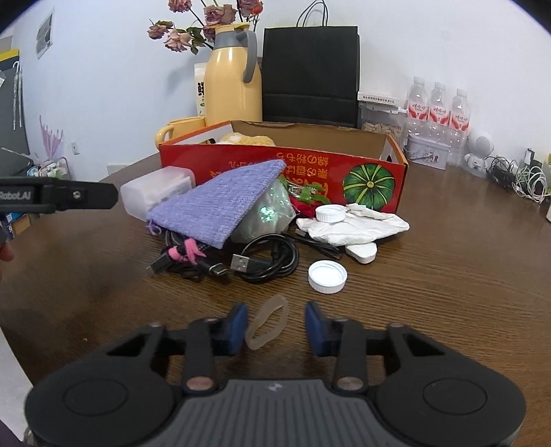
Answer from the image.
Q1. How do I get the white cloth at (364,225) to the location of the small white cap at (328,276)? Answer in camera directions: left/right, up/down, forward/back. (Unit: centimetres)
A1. 4.5 centimetres to the left; 4.4 centimetres down; 4.3 centimetres back.

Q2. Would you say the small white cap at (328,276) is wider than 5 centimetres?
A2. Nope.

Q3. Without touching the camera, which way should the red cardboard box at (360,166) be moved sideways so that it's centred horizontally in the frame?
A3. Left.

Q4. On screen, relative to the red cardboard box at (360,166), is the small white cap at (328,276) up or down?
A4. Down.

